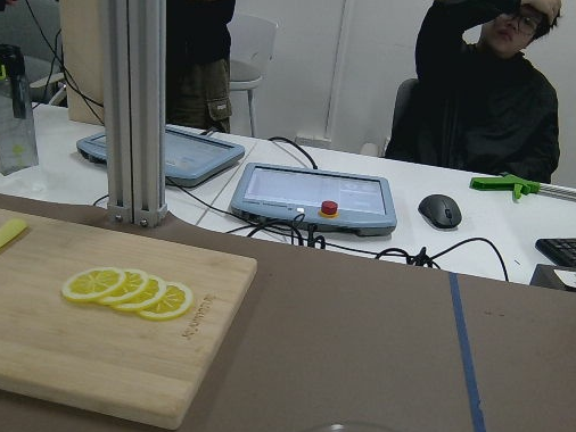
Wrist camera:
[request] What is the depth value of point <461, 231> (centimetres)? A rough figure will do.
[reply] ~100 cm
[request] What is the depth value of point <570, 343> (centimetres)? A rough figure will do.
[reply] ~54 cm
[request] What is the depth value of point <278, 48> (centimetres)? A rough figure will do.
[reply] ~251 cm
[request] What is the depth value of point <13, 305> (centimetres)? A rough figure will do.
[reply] ~49 cm
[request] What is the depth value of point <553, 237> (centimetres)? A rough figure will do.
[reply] ~102 cm
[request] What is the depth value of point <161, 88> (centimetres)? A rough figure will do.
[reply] ~60 cm
